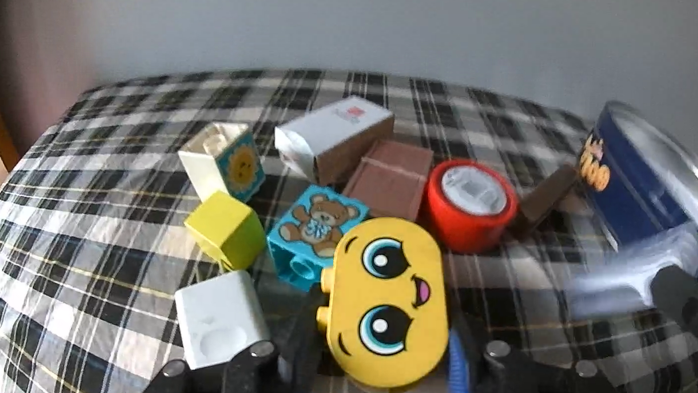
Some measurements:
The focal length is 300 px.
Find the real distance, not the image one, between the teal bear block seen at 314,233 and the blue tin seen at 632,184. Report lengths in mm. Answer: Measured point to point, the teal bear block seen at 314,233 and the blue tin are 217 mm apart.
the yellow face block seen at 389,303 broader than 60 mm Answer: no
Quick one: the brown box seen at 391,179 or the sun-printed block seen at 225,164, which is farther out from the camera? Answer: Seen from the camera, of the sun-printed block seen at 225,164 and the brown box seen at 391,179 the further one is the brown box.
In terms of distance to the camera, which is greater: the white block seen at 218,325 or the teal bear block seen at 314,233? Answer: Between the white block seen at 218,325 and the teal bear block seen at 314,233, the greater distance from the camera belongs to the teal bear block.
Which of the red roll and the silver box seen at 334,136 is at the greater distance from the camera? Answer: Of the red roll and the silver box seen at 334,136, the camera is farther from the silver box.
